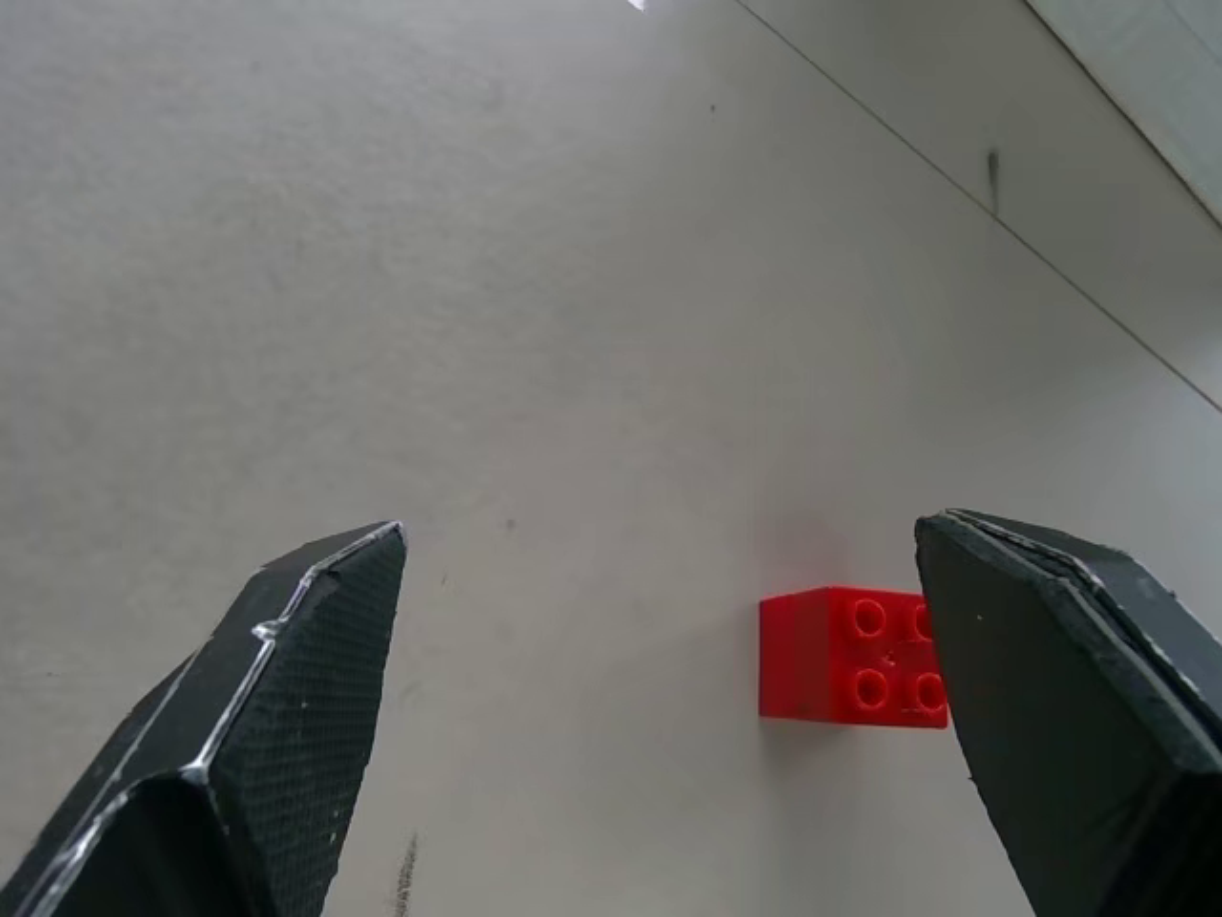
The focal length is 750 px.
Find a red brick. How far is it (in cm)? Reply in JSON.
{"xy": [854, 656], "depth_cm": 17.2}
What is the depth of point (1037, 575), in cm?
7.3
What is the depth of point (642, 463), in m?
0.200
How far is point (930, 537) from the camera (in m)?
0.098
